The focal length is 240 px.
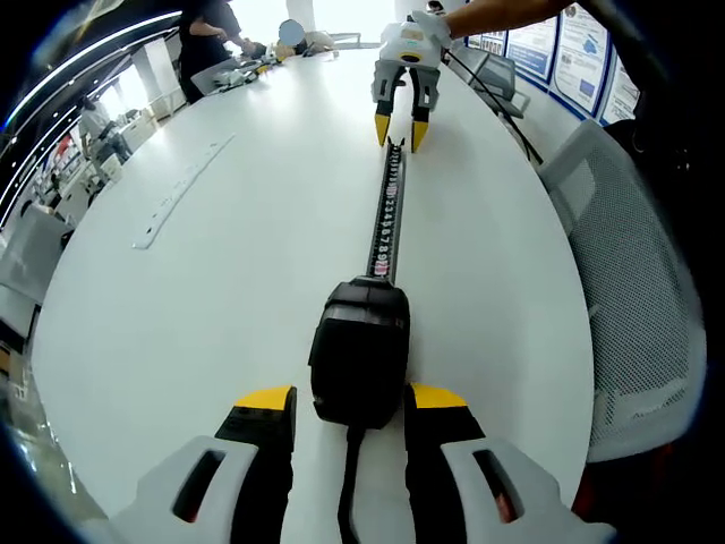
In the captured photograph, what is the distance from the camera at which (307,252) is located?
230mm

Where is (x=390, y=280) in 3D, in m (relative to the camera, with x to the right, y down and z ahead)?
(0.029, 0.004, 0.205)

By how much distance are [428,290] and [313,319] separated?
0.338 ft

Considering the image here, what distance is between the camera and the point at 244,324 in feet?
0.64

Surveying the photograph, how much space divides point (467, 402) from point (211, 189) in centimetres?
41.3

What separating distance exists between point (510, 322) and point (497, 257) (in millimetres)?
70

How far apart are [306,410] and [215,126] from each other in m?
0.66

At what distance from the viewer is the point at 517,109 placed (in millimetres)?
1517

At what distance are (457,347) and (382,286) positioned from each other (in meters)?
0.11

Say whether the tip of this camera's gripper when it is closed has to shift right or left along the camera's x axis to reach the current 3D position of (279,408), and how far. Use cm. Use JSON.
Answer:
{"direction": "left", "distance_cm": 3.6}

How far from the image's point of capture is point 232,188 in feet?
0.96

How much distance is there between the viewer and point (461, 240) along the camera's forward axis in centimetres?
23.0

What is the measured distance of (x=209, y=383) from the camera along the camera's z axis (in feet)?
0.55

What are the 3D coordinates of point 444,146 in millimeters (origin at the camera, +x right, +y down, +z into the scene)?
(141, -207, 326)

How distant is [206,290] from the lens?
213 mm

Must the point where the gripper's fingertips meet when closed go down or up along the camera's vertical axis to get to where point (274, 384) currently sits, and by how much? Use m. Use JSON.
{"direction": "down", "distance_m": 0.029}

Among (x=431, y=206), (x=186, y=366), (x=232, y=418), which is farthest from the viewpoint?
(x=431, y=206)

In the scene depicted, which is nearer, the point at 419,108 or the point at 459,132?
the point at 419,108

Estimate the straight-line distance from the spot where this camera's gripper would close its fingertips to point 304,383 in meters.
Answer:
0.07

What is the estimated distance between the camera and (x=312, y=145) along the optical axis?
13.20 inches

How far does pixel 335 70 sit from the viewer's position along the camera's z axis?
659 millimetres

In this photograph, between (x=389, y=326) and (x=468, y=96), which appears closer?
(x=389, y=326)

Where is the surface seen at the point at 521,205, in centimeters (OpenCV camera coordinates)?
(22.3, -9.5, 25.8)

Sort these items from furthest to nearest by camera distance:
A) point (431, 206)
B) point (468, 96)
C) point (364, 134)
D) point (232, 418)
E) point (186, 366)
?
point (468, 96) > point (364, 134) > point (431, 206) > point (186, 366) > point (232, 418)

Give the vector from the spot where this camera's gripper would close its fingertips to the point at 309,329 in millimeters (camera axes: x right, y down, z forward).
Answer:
(-42, -14, 76)

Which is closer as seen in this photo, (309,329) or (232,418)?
(232,418)

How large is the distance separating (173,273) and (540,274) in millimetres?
423
